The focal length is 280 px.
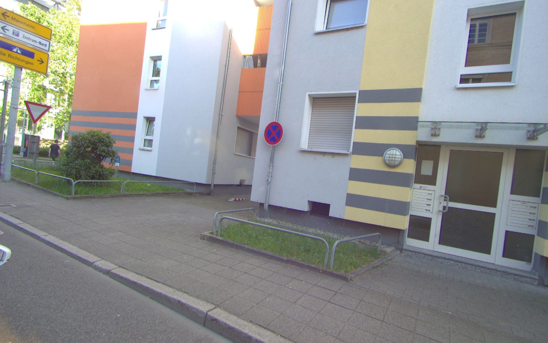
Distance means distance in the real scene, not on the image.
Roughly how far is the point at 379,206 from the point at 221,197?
26.0 feet

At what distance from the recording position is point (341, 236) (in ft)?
20.6

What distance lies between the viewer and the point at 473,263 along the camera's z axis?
17.4 feet

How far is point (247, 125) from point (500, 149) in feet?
35.5

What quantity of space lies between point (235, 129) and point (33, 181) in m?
7.74

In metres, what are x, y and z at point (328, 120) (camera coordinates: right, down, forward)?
(1.32, -1.38, 6.91)

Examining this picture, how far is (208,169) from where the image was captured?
1190 cm

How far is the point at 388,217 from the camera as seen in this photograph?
586cm

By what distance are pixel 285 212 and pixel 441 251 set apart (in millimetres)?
3484

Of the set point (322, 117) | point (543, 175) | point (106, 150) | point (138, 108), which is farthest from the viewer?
point (138, 108)

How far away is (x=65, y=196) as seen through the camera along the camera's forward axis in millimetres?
8071

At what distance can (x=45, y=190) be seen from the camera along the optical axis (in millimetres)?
8552

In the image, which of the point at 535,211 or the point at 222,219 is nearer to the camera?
the point at 535,211

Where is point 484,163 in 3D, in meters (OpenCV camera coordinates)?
(5.04, -0.36, 6.77)

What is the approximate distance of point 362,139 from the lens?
6.18 m

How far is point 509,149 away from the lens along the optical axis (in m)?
5.27

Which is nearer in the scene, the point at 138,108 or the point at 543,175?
the point at 543,175

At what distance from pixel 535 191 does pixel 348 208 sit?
3320 millimetres

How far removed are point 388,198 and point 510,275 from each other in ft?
7.64

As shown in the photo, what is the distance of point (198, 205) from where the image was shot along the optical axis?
368 inches

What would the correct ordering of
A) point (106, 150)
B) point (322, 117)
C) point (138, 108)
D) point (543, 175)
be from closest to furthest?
1. point (543, 175)
2. point (322, 117)
3. point (106, 150)
4. point (138, 108)

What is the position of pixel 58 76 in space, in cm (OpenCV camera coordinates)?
(-2255, -1023, 2930)

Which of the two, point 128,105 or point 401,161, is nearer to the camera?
point 401,161
